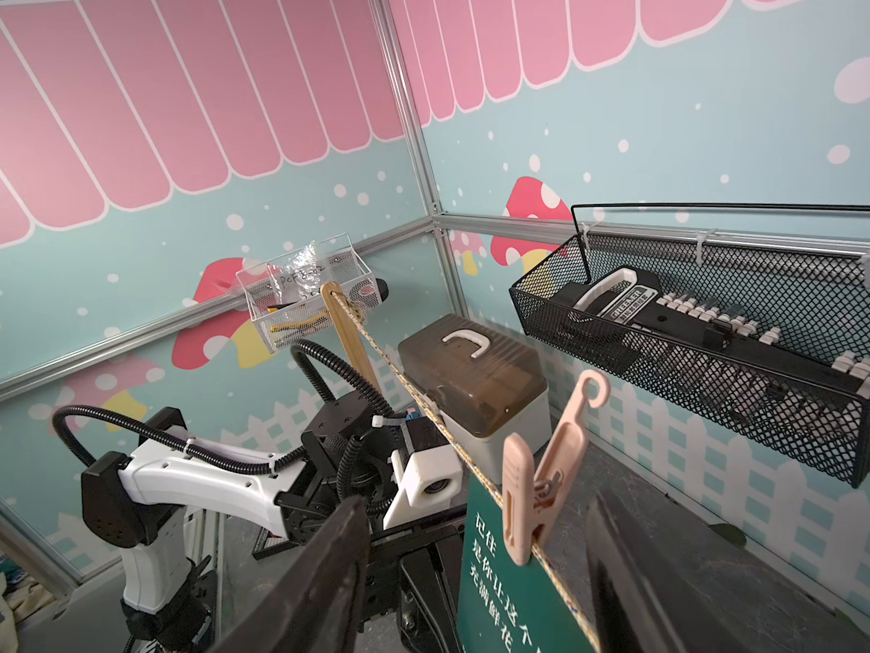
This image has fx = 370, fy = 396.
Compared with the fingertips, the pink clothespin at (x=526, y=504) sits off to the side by 1.5 cm right.
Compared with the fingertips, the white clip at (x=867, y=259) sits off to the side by 32.3 cm right.
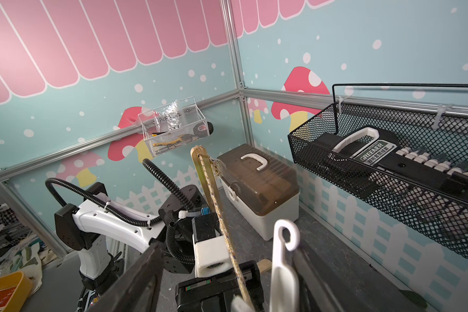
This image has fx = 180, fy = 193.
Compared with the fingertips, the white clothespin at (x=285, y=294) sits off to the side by 2.4 cm right.
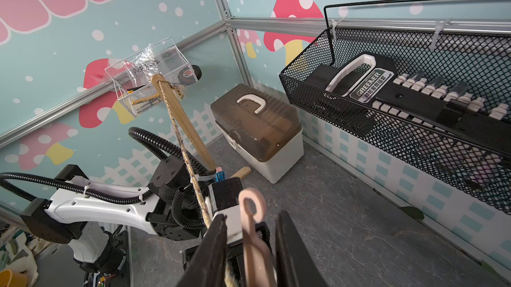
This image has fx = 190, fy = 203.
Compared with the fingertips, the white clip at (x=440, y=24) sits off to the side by 26.0 cm right.
